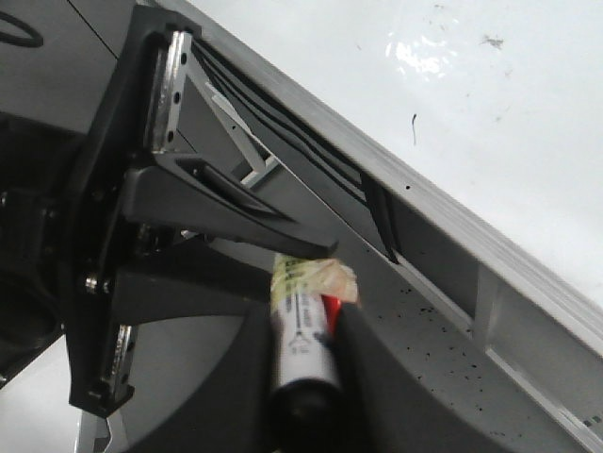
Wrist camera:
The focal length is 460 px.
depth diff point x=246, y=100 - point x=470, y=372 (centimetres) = -38.4
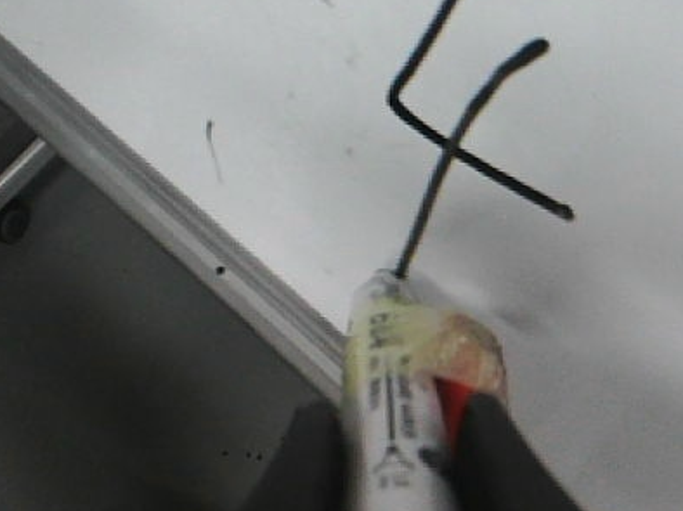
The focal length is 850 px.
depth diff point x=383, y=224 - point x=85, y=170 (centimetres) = -6.5
